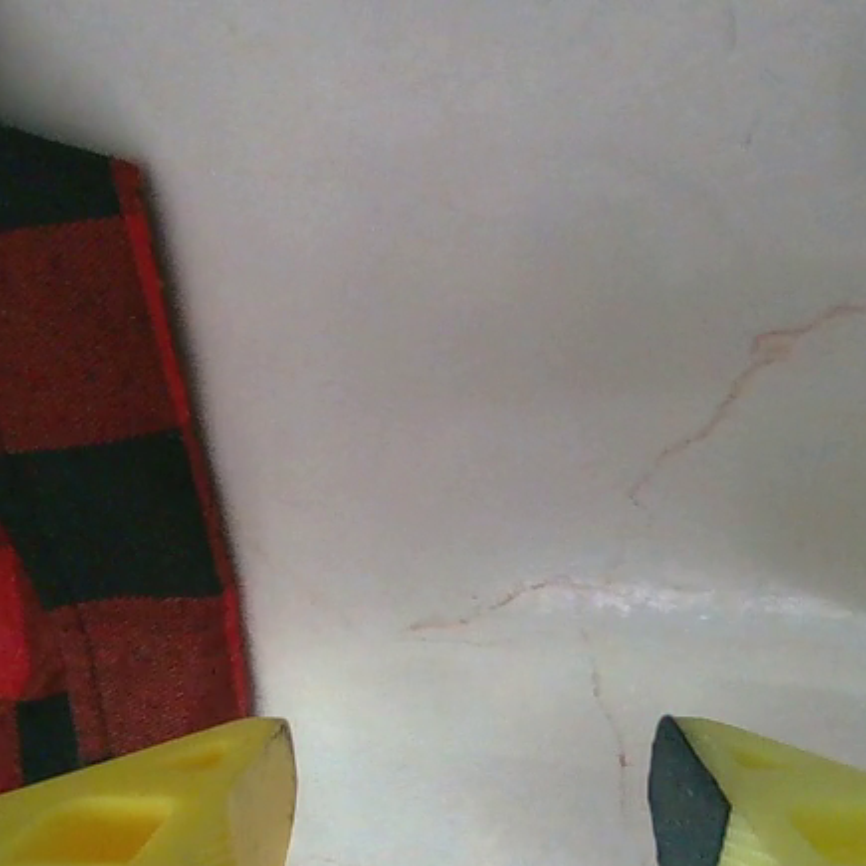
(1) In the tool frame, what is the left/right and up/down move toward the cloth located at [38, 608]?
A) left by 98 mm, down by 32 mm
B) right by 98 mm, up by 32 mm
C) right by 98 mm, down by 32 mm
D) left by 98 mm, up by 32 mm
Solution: A) left by 98 mm, down by 32 mm
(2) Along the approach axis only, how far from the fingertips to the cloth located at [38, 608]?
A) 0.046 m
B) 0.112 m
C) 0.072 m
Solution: C) 0.072 m
